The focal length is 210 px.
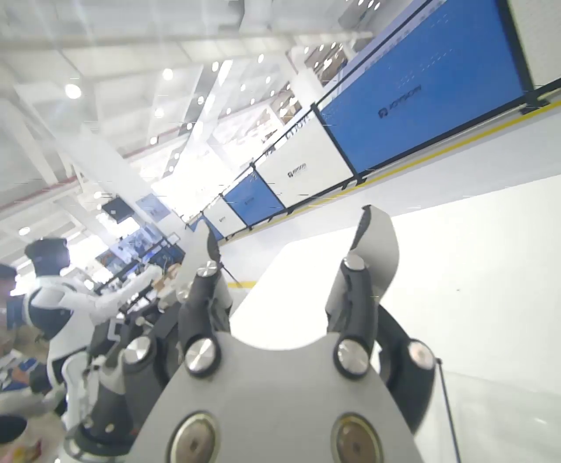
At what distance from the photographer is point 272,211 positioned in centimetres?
349.1

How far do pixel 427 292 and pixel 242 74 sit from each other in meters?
6.803

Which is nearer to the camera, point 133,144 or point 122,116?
point 122,116

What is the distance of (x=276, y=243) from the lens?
8.767ft

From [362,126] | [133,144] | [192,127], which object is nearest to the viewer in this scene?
[362,126]

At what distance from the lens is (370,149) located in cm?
219.3

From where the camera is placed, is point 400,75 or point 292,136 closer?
point 400,75

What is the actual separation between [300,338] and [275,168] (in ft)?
8.951

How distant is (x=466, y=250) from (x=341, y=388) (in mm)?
376

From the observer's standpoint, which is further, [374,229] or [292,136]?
[292,136]

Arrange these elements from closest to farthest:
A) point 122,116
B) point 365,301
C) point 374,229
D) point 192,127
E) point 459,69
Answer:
point 365,301 → point 374,229 → point 459,69 → point 122,116 → point 192,127

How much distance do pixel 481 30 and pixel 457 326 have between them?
2.147 meters

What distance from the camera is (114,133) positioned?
443.2 cm

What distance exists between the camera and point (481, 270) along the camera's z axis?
0.276 metres

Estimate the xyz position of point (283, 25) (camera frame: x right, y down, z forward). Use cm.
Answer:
(-2.7, -498.5, 493.2)

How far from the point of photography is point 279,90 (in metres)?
5.948

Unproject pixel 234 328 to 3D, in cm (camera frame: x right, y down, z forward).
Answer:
(-14.3, 30.5, 56.8)

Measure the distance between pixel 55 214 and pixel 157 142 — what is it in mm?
2876

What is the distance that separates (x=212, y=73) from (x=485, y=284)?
632.8 cm

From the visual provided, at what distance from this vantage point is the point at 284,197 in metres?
3.192

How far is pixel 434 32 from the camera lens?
144.4cm

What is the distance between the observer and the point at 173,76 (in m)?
4.289

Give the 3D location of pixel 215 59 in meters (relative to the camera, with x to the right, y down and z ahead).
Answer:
(-1.545, -3.668, 4.377)
